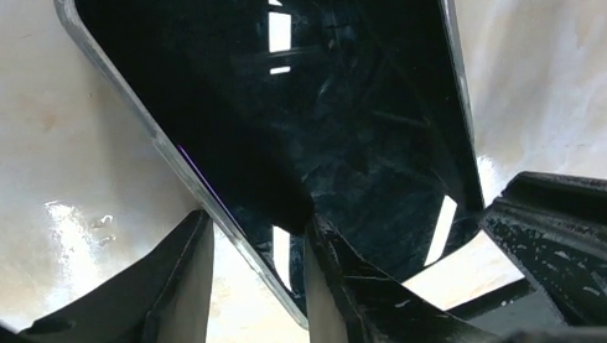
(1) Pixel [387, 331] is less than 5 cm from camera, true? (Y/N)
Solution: N.
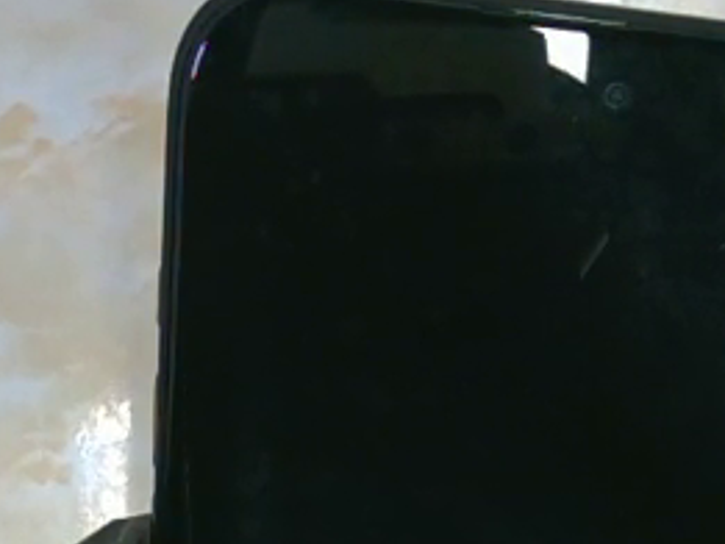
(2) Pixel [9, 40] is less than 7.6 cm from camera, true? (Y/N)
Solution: N.
